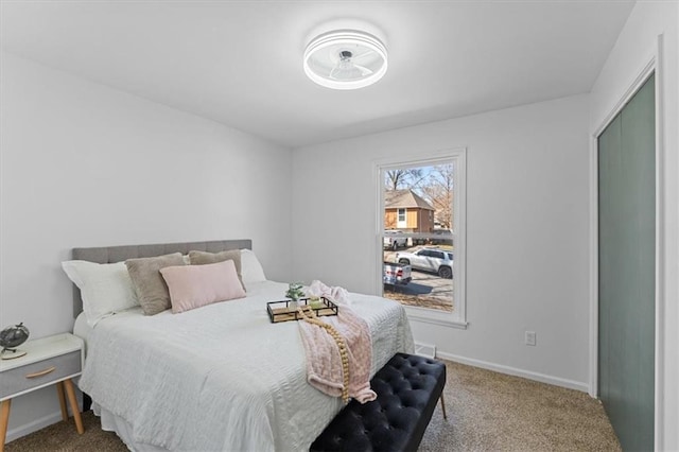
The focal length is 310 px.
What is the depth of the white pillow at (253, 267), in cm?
321.9
